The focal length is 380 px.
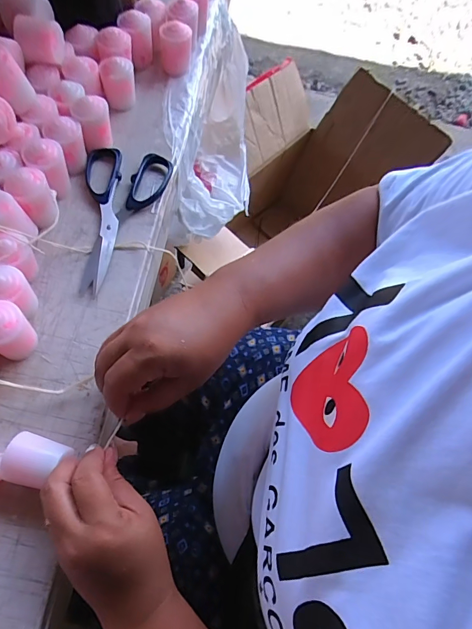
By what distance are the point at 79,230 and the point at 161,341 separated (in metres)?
0.216

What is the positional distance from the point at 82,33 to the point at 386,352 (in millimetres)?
499

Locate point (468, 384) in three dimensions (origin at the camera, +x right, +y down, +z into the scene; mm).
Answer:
(91, 32, 160)

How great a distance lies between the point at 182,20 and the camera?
519 mm

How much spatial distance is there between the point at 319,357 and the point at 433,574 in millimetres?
128

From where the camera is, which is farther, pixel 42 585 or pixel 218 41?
pixel 218 41

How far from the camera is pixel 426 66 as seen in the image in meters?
2.061

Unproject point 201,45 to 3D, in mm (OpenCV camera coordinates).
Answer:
(-54, -335, 574)

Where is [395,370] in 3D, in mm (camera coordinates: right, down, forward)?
(73, 31, 186)

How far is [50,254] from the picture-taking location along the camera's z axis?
37.6 cm

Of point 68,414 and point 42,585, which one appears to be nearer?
point 42,585

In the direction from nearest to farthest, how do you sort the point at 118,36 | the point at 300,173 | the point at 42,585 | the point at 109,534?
1. the point at 109,534
2. the point at 42,585
3. the point at 118,36
4. the point at 300,173

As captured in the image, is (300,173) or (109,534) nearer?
(109,534)

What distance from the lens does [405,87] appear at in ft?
6.555

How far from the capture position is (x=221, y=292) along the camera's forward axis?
11.16 inches

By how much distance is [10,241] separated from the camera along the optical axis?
1.084 feet

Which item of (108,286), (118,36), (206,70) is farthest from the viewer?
(206,70)

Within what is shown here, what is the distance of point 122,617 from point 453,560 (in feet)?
0.665

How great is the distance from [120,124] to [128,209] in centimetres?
13.4

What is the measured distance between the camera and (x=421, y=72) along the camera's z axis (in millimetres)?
2047

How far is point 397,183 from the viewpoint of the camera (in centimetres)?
34.3

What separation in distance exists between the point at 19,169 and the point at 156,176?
142 mm

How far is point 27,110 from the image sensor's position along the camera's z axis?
16.00 inches
